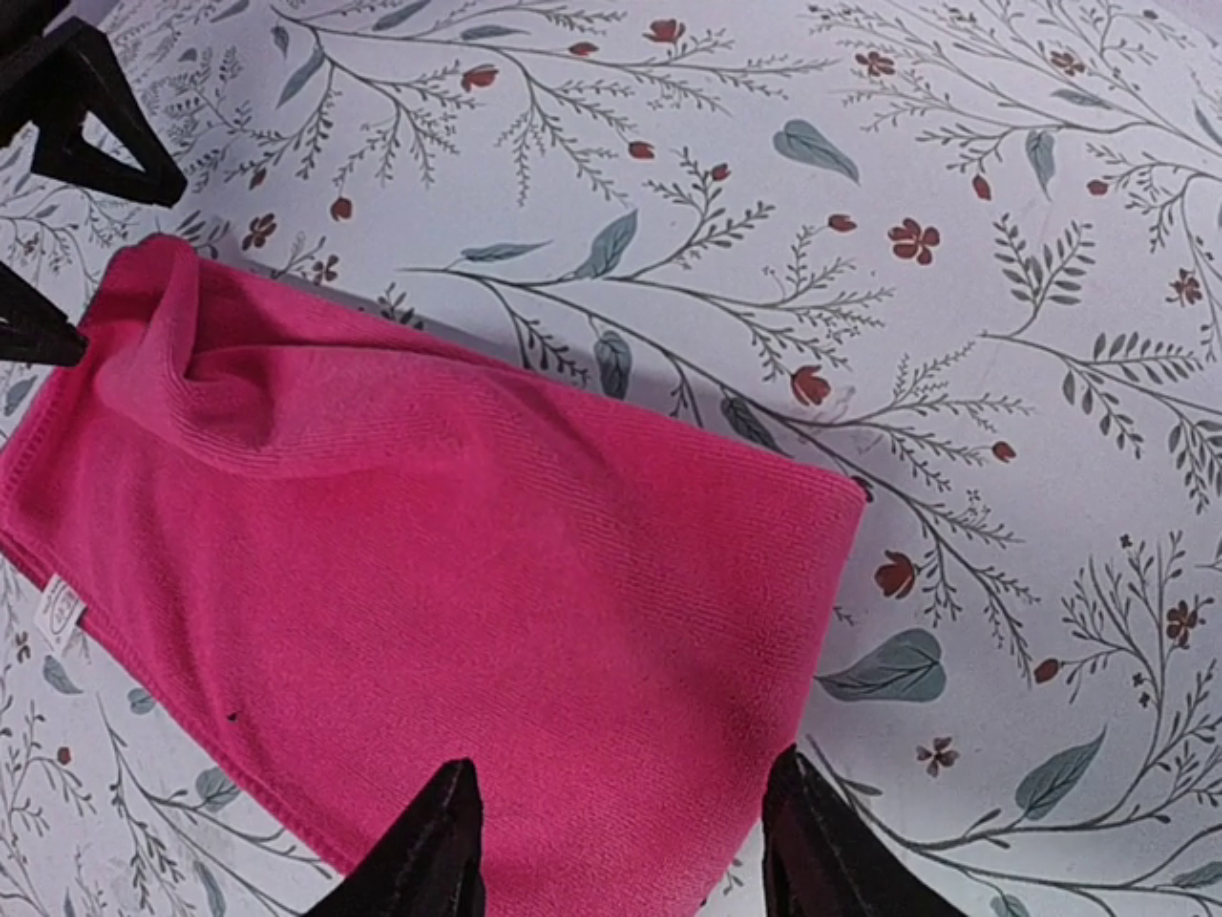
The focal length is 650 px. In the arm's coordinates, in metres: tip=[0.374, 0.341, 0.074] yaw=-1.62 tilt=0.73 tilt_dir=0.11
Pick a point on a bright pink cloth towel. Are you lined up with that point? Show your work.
Bright pink cloth towel: at (379, 553)
Going straight down, the gripper lands at: (652, 741)
Error right in the picture: about -0.070 m
Error up in the picture: about 0.047 m
Picture right, in the arm's axes = (cos(yaw), sin(yaw)) = (cos(-1.62), sin(-1.62)) = (-0.049, -0.999)
Picture up, in the arm's axes = (-sin(yaw), cos(yaw)) = (0.999, -0.049)
Move = error right * picture right + error up * picture up = -0.070 * (-0.049, -0.999) + 0.047 * (0.999, -0.049) = (0.050, 0.068) m
Target = tip + move = (0.374, 0.341) + (0.050, 0.068) = (0.424, 0.409) m
Distance to move = sqrt(0.050^2 + 0.068^2) = 0.084 m
Lined up (within 0.02 m)? 0.084 >= 0.02, so no
